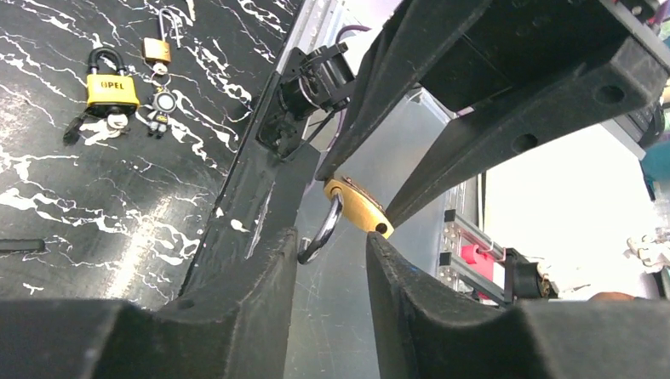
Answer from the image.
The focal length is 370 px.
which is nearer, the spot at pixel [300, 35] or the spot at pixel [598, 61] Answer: The spot at pixel [598, 61], it seems.
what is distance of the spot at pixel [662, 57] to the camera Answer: That's 4.5 inches.
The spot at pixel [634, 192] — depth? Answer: 78.4 inches from the camera.
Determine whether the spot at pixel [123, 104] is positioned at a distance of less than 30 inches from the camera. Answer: Yes.
